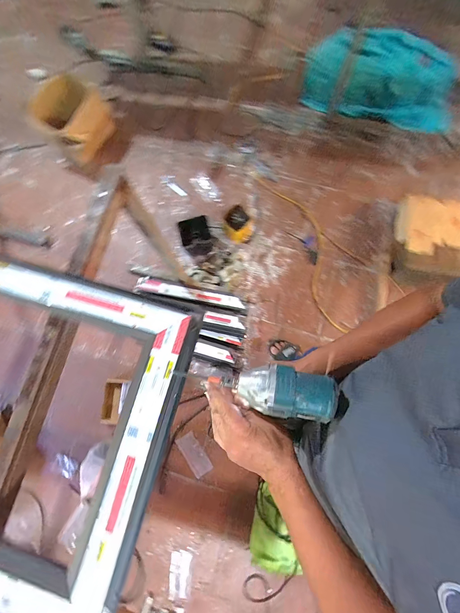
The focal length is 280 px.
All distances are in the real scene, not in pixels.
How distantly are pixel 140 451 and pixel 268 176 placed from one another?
147.4cm

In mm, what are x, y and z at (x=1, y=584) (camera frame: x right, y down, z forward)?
(-369, 449, 451)

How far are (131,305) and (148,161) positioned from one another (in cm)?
135.8

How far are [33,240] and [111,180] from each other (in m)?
1.210

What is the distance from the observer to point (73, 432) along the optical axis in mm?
1328

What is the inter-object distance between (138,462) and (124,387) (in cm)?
95.0

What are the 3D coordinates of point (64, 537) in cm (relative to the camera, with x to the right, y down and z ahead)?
(-71.2, 99.8, 120.4)

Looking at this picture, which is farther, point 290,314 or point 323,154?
point 323,154

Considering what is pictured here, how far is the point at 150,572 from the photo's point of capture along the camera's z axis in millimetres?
1209

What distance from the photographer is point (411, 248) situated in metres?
1.292

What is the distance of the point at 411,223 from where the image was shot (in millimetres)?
1446

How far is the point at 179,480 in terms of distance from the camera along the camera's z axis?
4.185 ft

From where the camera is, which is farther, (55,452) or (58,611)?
(55,452)

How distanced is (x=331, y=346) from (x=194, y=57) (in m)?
2.118

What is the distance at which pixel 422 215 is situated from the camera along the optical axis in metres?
1.446

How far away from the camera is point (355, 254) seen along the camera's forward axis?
146.6 centimetres

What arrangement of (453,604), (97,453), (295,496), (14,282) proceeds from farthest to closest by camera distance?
(97,453)
(14,282)
(295,496)
(453,604)

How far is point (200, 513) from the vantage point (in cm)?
123.2

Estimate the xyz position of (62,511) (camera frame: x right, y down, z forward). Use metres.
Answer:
(-0.746, 0.914, 1.242)

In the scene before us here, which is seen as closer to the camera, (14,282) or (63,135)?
(14,282)

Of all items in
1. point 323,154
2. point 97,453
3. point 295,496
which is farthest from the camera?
point 323,154

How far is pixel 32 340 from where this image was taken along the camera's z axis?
4.776 feet

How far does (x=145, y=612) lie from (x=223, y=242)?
5.469 ft
